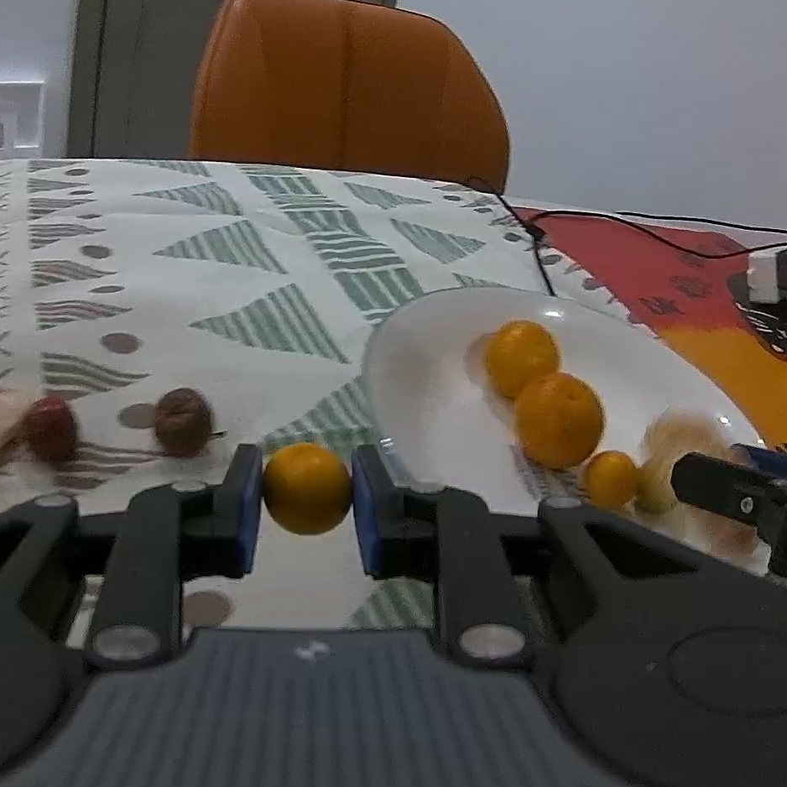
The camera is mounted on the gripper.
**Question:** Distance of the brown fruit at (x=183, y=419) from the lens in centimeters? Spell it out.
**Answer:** Twenty-three centimetres.

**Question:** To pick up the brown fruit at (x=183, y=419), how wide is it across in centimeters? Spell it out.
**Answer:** Two centimetres.

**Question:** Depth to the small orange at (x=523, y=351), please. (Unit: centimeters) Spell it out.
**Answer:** Twenty-nine centimetres.

